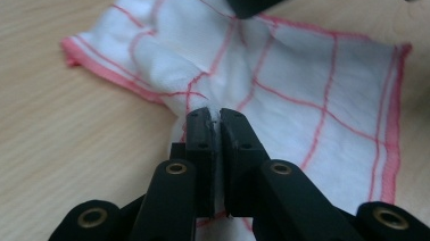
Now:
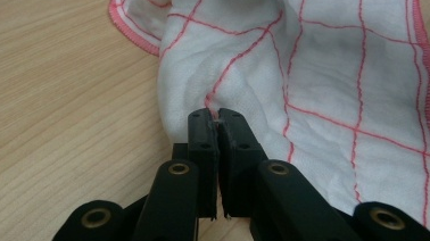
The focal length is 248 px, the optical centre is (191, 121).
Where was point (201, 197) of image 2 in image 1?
on the gripper
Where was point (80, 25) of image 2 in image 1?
[28, 40]
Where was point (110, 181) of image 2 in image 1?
[40, 194]
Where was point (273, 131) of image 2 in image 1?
hidden
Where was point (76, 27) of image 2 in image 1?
[25, 42]
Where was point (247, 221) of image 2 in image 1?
hidden
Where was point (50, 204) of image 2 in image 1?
out of view
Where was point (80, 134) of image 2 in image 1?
[15, 148]
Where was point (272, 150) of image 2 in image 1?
hidden
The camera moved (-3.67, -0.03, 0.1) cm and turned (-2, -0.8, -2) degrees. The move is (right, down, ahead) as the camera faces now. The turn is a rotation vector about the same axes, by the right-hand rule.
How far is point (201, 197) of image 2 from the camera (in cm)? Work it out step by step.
In image 1: it moves with the camera, so can't triangulate
Depth by eye ≈ 7.8 cm
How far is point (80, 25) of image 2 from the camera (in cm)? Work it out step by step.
In image 1: (28, 40)
Lens distortion: small
Without the rotation = (28, 40) rotated by (2, 0.8, 2) degrees = (34, 25)
Disparity in x = 34 - 80 = -46 px
Pixels from centre = 34 - 191 = -157 px
Depth = (focal length · move right - pixels from centre · move ahead) / disparity = (248 · (-3.67) - (-157) · 0.1) / (-46) = (-910.16 - (-15.7)) / (-46) = -894.46 / (-46) = 19.4 cm
